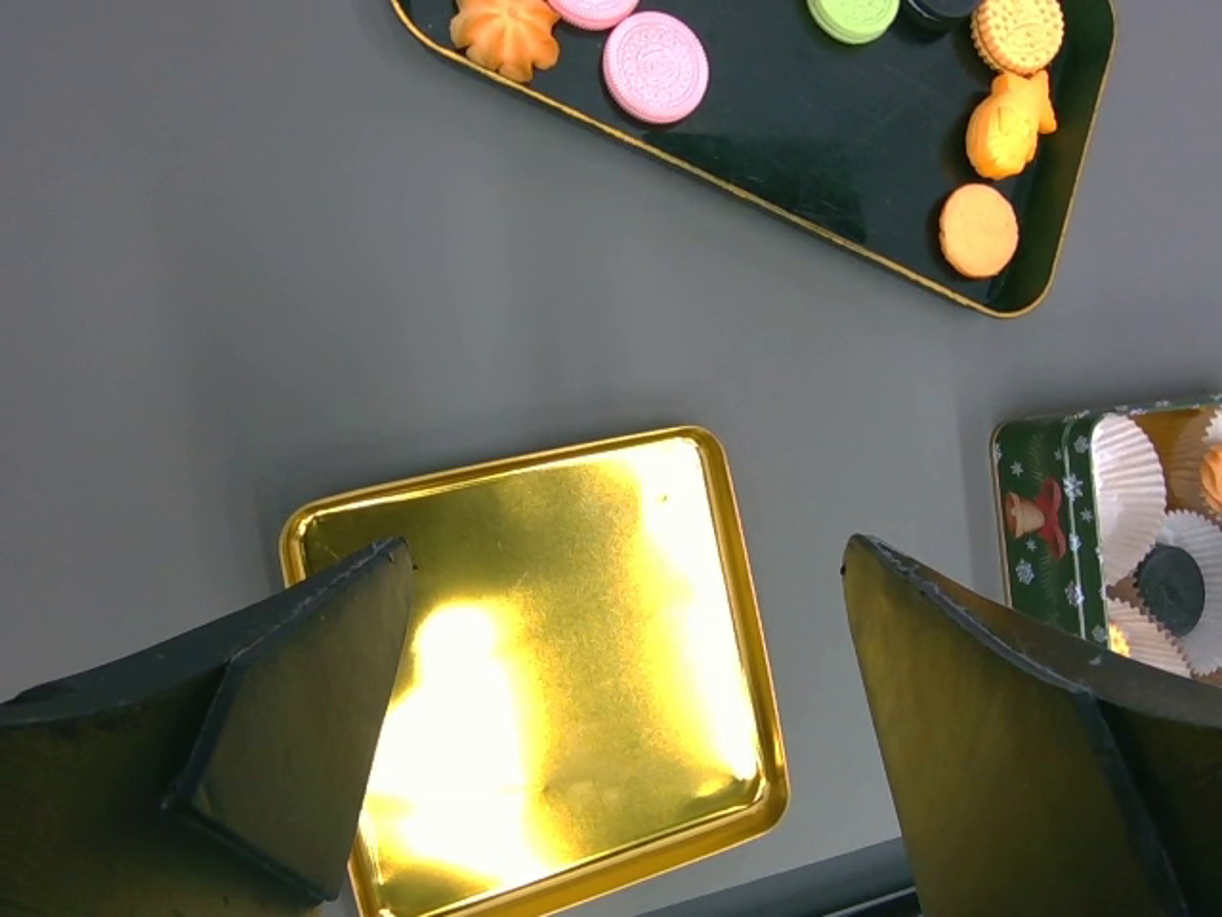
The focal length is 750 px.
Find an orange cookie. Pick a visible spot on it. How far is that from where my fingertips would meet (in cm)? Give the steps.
Where the fingertips would meet: at (625, 555), depth ≈ 14.9 cm
Orange cookie: at (978, 228), depth ≈ 34.6 cm
Forward = object depth − fingertip depth = 34.6 − 14.9 = 19.7 cm
Right of the fingertips ≈ 16.6 cm
Down from the fingertips ≈ -12.7 cm
Total distance = √(forward² + right² + down²) = √(19.7² + 16.6² + (-12.7)²) = 28.7 cm
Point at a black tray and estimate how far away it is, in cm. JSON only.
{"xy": [833, 134], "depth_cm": 33.4}
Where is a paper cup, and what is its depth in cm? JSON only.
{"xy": [1131, 486], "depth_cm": 35.2}
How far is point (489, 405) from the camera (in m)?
0.294
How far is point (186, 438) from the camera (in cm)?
26.4
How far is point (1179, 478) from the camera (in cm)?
37.1
